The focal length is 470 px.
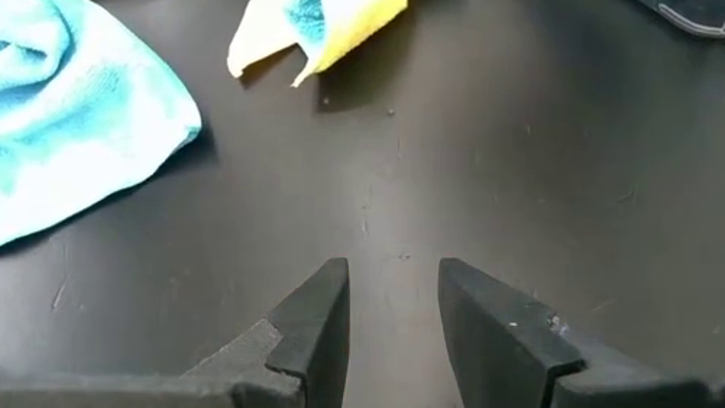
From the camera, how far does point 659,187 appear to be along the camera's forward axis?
208 millimetres

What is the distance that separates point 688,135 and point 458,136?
10.4 centimetres

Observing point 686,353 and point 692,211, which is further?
point 692,211

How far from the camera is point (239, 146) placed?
290 mm

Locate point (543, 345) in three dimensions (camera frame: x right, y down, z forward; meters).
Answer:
(0.025, 0.020, 0.066)

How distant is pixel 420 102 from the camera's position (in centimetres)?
26.7

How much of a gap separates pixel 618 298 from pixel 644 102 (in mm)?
102

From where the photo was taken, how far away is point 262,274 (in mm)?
242

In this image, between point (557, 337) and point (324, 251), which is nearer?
point (557, 337)

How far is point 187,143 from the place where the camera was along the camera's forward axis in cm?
30.4

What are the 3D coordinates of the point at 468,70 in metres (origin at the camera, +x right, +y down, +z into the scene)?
(0.060, -0.077, 0.270)

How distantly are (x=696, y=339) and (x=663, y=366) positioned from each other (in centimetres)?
1.7

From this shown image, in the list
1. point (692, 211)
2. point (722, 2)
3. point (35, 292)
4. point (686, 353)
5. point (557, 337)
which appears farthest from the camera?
point (35, 292)

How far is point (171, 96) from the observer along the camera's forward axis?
11.69 inches

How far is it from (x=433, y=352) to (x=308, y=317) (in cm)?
13.9

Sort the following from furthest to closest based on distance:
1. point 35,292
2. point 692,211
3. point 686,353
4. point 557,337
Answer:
point 35,292, point 692,211, point 686,353, point 557,337

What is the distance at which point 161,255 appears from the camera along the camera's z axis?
26.6cm

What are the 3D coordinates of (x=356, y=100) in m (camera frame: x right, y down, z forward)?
(-0.004, -0.062, 0.281)

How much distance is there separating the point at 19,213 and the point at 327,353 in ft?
1.05

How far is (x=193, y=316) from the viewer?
24.1cm

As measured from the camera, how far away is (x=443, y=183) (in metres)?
0.24

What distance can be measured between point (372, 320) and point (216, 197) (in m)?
0.12

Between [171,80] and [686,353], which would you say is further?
[171,80]
